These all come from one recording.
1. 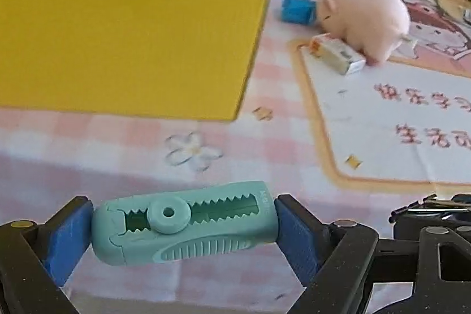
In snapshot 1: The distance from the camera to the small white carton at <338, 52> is 41.1 cm.
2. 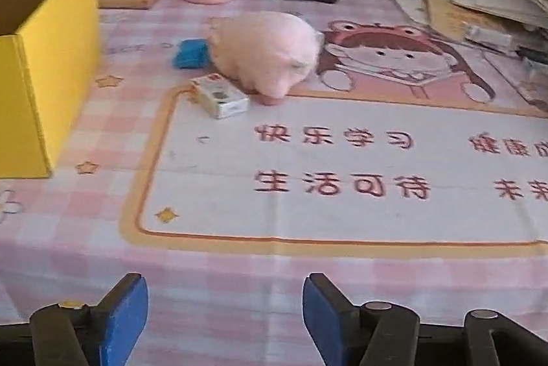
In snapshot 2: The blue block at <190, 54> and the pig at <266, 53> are 10.3 cm apart.
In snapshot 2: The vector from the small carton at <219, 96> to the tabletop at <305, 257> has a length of 18.1 cm.
